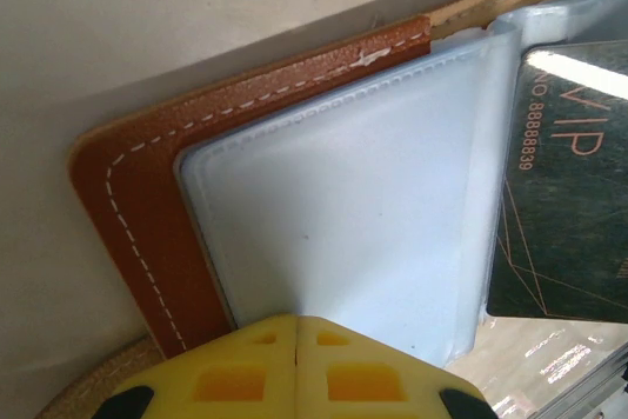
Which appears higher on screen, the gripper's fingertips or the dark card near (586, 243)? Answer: the dark card near (586, 243)
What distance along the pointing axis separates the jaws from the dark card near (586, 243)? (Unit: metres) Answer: 0.017
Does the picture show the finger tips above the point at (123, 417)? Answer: yes
